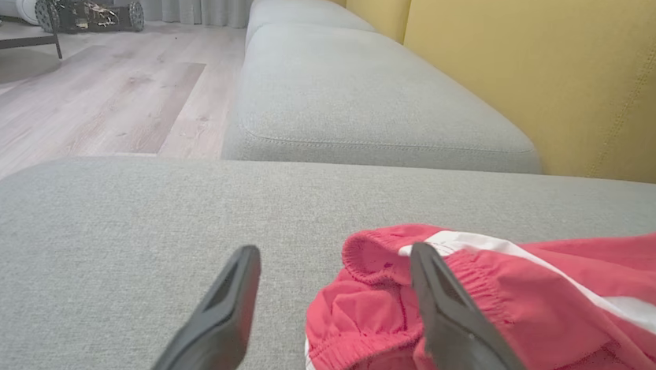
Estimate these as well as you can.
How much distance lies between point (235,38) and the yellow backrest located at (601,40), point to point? 2865 millimetres
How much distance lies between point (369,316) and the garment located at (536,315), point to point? 79 millimetres
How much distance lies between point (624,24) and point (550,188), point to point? 363 millimetres
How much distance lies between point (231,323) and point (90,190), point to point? 344 millimetres
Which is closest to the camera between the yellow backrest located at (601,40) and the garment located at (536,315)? the garment
